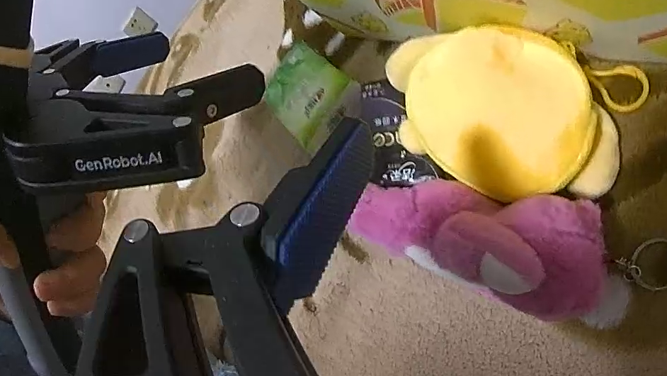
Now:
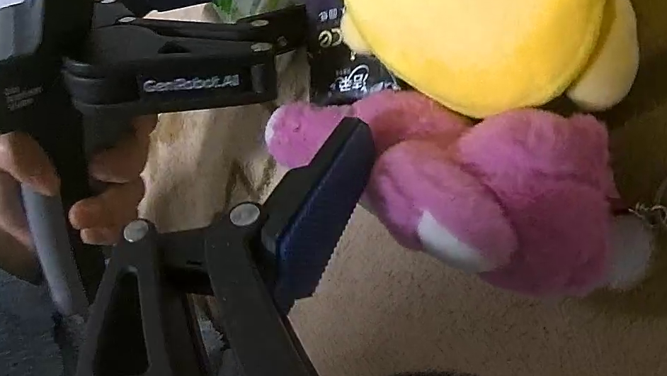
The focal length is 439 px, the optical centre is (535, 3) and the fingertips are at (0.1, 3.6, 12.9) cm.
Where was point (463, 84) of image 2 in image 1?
[495, 177]
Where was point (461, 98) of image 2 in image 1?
[493, 187]
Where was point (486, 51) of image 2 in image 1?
[512, 154]
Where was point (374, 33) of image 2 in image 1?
[433, 139]
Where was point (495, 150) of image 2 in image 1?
[527, 216]
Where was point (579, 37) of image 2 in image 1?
[578, 146]
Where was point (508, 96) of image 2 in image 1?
[527, 186]
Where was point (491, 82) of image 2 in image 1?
[515, 176]
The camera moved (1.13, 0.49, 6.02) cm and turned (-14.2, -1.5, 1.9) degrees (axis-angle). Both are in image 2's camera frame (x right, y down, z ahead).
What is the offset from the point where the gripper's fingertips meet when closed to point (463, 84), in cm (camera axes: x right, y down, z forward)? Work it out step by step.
In image 1: (495, 177)
Lens distortion: small
Without the rotation = (495, 177) rotated by (14.2, 1.5, -1.9) degrees = (512, 61)
Disparity in x = 512 − 463 = 49 px
Pixels from centre = 512 − 535 = -23 px
Depth = (focal length × move right − pixels from centre × move ahead) / disparity = (439 × 1.13 − (-23) × 6.02) / 49 = (496.07 − (-138.46)) / 49 = 634.53 / 49 = 12.9 cm
Right of the camera = (x − centre x) × depth / focal length = (463 − 535) × 12.9 / 439 = -2.1 cm
Down from the camera = (y − centre y) × depth / focal length = (84 − 3) × 12.9 / 439 = 2.4 cm
Offset = (right, down, depth) − fingertips = (-2.1, 2.4, 12.9) − (0.1, 3.6, 12.9) = (-2.2, -1.2, 0.0) cm
Between the fingers? maybe
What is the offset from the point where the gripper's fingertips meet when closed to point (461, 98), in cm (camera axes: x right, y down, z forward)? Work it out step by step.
In image 1: (493, 187)
Lens distortion: small
Without the rotation = (493, 187) rotated by (14.2, 1.5, -1.9) degrees = (511, 70)
Disparity in x = 511 − 461 = 50 px
Pixels from centre = 511 − 535 = -24 px
Depth = (focal length × move right − pixels from centre × move ahead) / disparity = (439 × 1.13 − (-24) × 6.02) / 50 = (496.07 − (-144.48)) / 50 = 640.55 / 50 = 12.8 cm
Right of the camera = (x − centre x) × depth / focal length = (461 − 535) × 12.8 / 439 = -2.2 cm
Down from the camera = (y − centre y) × depth / focal length = (98 − 3) × 12.8 / 439 = 2.8 cm
Offset = (right, down, depth) − fingertips = (-2.2, 2.8, 12.8) − (0.1, 3.6, 12.9) = (-2.3, -0.8, -0.1) cm
Between the fingers? maybe
